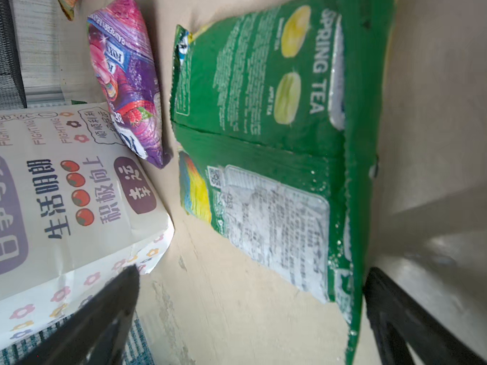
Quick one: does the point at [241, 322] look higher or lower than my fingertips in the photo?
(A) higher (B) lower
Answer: B
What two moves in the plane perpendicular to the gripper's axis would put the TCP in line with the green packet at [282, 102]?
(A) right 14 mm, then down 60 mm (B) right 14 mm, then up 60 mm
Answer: B
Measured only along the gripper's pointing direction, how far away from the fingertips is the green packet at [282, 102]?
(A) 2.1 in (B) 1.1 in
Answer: B
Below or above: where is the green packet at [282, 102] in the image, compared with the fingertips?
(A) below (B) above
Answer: B
